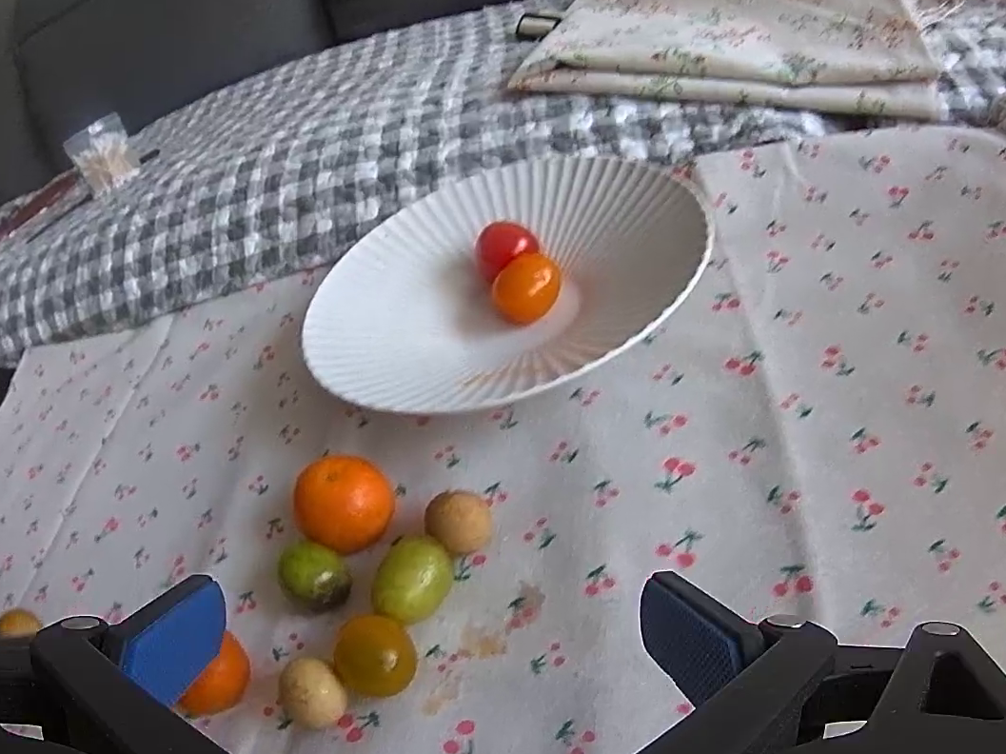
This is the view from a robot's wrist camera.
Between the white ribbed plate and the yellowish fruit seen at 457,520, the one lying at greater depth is the white ribbed plate.
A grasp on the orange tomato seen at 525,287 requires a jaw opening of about 4 cm.
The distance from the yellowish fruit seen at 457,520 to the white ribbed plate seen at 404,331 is 14 cm.
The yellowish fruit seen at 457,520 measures 3 cm across.
